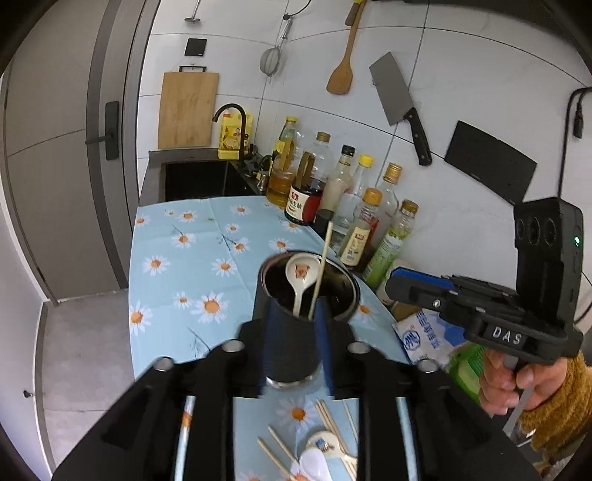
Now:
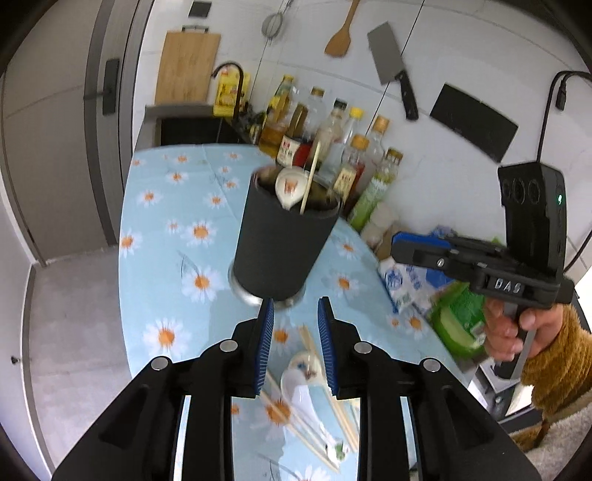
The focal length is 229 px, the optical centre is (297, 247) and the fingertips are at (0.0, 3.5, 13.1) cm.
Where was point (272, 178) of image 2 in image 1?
[282, 263]
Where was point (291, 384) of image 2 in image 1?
[310, 461]
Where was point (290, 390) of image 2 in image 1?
[309, 465]
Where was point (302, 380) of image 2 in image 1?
[321, 456]
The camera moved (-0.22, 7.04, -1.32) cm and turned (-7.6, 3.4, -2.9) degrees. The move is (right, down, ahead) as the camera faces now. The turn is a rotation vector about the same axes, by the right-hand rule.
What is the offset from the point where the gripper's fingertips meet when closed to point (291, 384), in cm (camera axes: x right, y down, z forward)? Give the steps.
Match in image 1: (310, 461)
Lens distortion: too large to triangulate
Depth ≈ 23.7 cm
Right of the camera ≈ -0.7 cm
Down from the camera ≈ 16.2 cm
Offset = (right, down, depth) − fingertips = (-0.7, 16.2, 23.7) − (0.0, 3.5, 13.1) = (-0.7, 12.7, 10.6) cm
Would the fingertips close on that exact spot? no
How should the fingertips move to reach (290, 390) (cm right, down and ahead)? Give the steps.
Match in image 1: (309, 465)
Lens distortion: too large to triangulate
Depth ≈ 23.4 cm
Right of the camera ≈ -0.9 cm
Down from the camera ≈ 16.9 cm
Offset = (right, down, depth) − fingertips = (-0.9, 16.9, 23.4) − (0.0, 3.5, 13.1) = (-0.9, 13.4, 10.3) cm
Would the fingertips close on that exact spot? no
